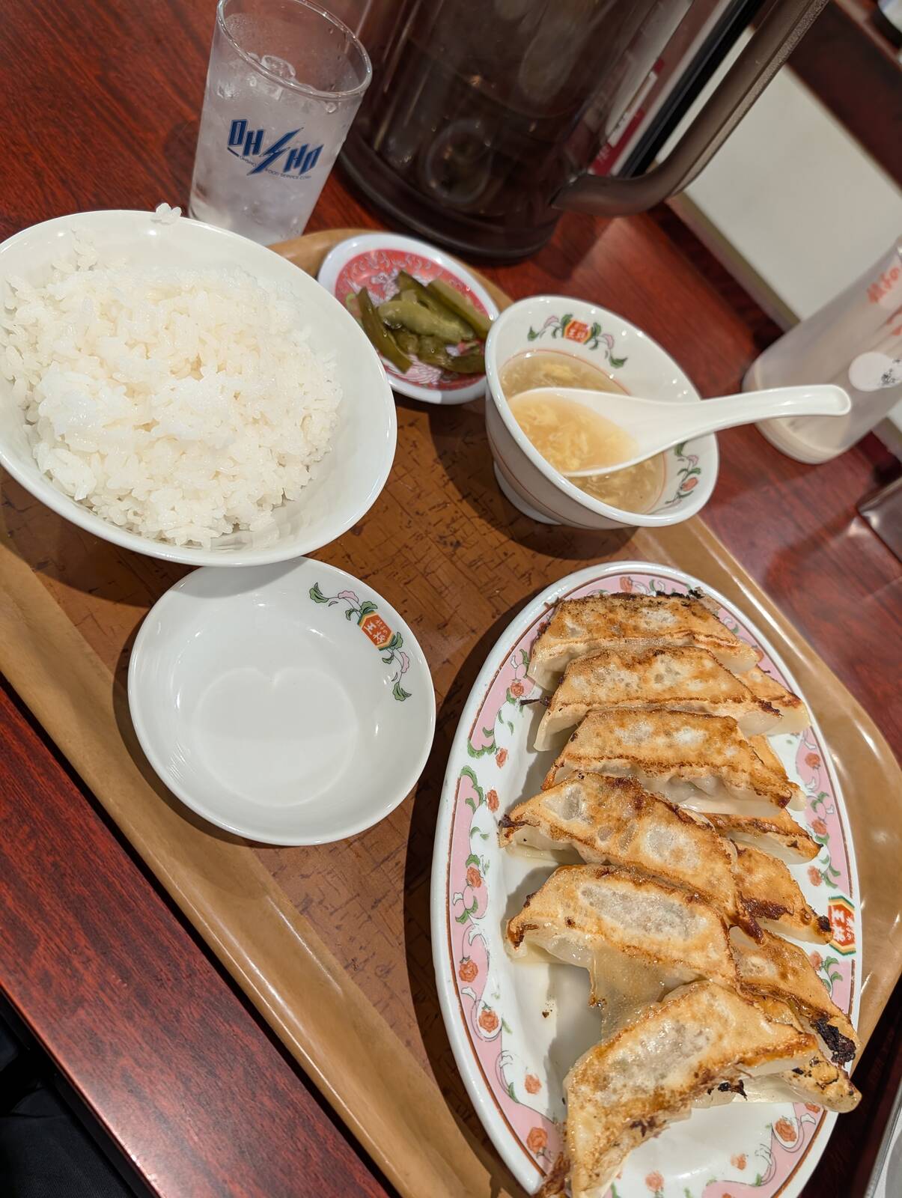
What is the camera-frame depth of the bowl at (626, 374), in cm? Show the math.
Edge pixels: (487, 437), (716, 437)
Physical span across the line of sight: about 10.2 cm
Span in pixels = 716 - 487 = 229 px
Focal length: about 830 px
Depth = focal length * physical span / span in pixels = 830 * 10.2 / 229 = 37.0 cm
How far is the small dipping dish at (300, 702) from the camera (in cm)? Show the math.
Edge pixels: (128, 702), (436, 702)
Physical span across the line of sight: about 10.0 cm
Span in pixels = 436 - 128 = 308 px
Depth = focal length * physical span / span in pixels = 830 * 10.0 / 308 = 26.9 cm
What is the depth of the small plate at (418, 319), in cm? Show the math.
Edge pixels: (362, 234), (476, 399)
Physical span across the line of sight: about 9.1 cm
Span in pixels = sqrt((476 - 362)^2 + (399 - 234)^2) = 201 px
Depth = focal length * physical span / span in pixels = 830 * 9.1 / 201 = 37.6 cm
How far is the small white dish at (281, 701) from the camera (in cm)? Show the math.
Edge pixels: (126, 698), (435, 698)
Physical span across the line of sight: about 10.0 cm
Span in pixels = 435 - 126 = 309 px
Depth = focal length * physical span / span in pixels = 830 * 10.0 / 309 = 26.9 cm
